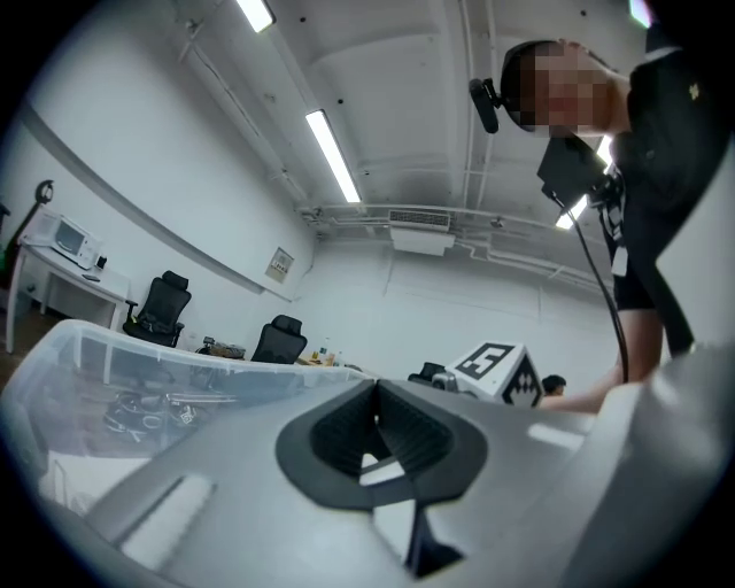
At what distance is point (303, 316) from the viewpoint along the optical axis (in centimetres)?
314.4

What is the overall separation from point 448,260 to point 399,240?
0.95 metres

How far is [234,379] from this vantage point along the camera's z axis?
215 mm

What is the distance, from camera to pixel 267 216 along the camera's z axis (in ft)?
8.06

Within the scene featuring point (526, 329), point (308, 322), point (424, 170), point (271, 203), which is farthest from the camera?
point (308, 322)

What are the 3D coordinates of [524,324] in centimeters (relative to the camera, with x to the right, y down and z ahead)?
(238.8, 50.8, 218.6)

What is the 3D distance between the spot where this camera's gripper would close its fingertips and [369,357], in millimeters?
2692

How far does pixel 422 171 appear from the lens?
81.75 inches

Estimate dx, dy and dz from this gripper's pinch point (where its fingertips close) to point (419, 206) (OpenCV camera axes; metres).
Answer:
(0.614, -1.176, 1.973)

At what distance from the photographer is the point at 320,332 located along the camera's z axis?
2953mm

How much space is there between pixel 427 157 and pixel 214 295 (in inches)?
138.18

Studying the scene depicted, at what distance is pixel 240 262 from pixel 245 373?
273.6cm

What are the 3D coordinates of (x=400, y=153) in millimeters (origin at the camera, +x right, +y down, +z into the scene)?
(374, -1842, 1922)

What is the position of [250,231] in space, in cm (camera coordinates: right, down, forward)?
(-186.1, -93.7, 227.5)

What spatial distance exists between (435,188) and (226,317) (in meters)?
3.73

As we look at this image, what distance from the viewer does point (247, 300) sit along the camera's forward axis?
2.51 meters

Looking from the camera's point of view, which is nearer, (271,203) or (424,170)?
(424,170)

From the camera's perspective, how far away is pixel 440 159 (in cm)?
183.9

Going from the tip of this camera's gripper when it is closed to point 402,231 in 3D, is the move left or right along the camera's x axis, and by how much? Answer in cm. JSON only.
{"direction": "right", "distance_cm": 45.2}

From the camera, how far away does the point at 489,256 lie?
2.25 m

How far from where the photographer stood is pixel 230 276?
7.162 ft

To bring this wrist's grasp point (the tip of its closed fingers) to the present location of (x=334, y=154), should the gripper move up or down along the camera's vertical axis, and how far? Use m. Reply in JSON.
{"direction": "up", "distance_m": 1.539}

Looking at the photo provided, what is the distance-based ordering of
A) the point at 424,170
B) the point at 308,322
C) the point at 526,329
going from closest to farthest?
the point at 424,170, the point at 526,329, the point at 308,322

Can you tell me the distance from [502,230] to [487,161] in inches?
44.01

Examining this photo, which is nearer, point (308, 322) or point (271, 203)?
point (271, 203)

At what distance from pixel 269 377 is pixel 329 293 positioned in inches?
117.88
